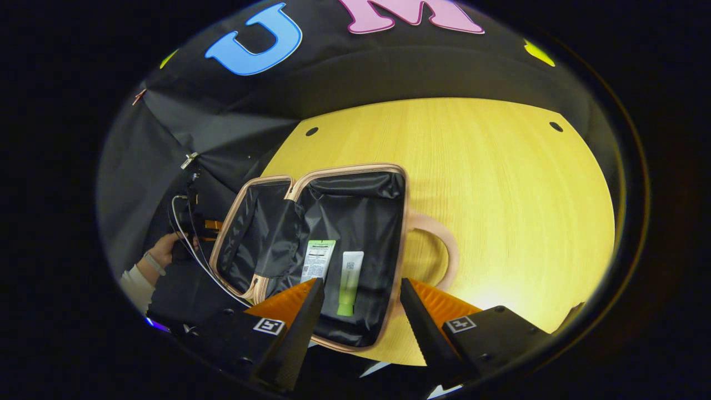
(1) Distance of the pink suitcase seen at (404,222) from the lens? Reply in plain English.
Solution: The pink suitcase seen at (404,222) sits about 0.212 m away.
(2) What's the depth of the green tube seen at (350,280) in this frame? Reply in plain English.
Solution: Around 0.252 m.
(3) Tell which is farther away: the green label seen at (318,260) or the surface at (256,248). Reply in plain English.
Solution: It would be the surface at (256,248).
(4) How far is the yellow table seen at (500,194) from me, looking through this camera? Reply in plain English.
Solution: 0.248 m from the camera.
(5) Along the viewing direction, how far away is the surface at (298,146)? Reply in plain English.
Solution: That's 0.604 m.
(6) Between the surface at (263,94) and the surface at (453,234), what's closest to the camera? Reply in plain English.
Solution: That's the surface at (453,234).
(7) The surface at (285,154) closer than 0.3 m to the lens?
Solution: Nope
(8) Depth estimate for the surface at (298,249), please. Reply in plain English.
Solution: It's about 0.315 m away.
